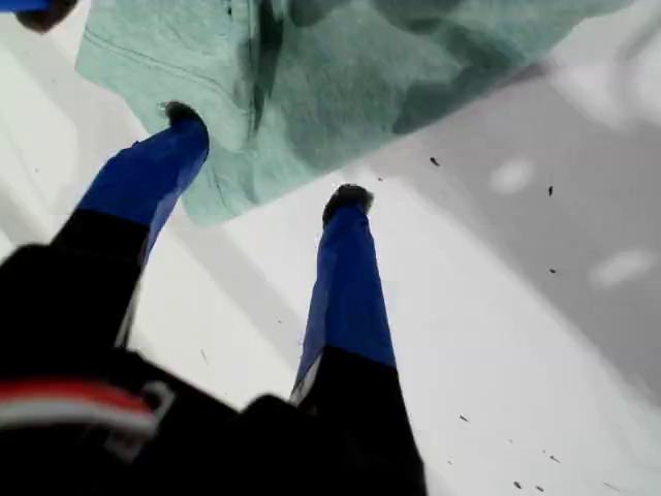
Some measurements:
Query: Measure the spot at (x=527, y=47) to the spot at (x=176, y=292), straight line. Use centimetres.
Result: approximately 24.4 centimetres
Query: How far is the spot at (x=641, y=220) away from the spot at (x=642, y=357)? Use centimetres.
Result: approximately 5.4 centimetres
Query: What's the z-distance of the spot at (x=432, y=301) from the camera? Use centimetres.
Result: approximately 20.9 centimetres
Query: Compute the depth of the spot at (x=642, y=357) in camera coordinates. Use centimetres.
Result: approximately 17.4 centimetres
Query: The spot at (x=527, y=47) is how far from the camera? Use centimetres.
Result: approximately 13.6 centimetres
